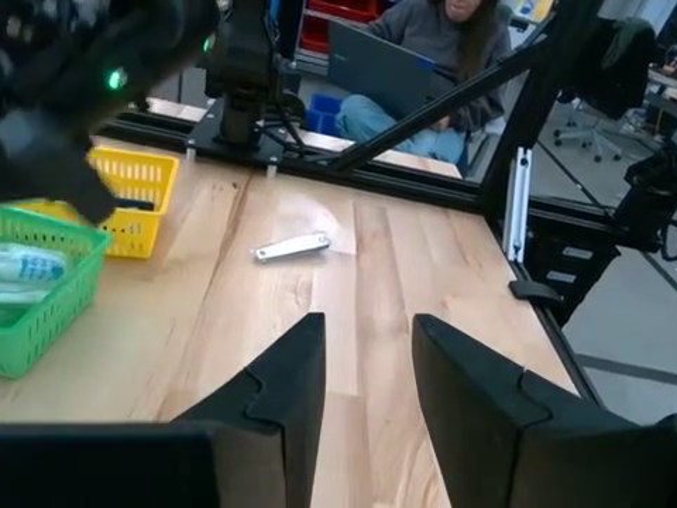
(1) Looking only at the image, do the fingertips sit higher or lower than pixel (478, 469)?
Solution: Higher
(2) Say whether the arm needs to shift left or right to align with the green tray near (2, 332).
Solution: Left
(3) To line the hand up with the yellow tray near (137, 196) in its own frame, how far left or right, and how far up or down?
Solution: Left: 21.2 centimeters and down: 4.7 centimeters
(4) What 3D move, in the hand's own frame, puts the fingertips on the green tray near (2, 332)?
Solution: Left: 19.3 centimeters, down: 6.9 centimeters and forward: 12.5 centimeters
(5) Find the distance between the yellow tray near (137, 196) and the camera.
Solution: Around 47.4 centimeters
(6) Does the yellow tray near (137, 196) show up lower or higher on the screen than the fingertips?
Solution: Higher
